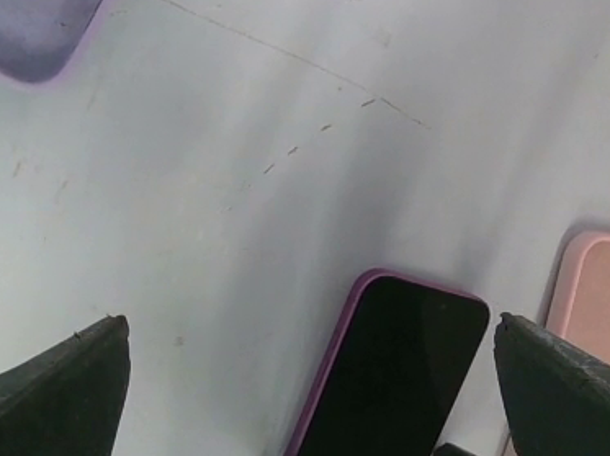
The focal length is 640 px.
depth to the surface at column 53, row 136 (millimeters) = 202
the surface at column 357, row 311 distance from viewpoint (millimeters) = 260
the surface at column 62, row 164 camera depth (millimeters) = 205
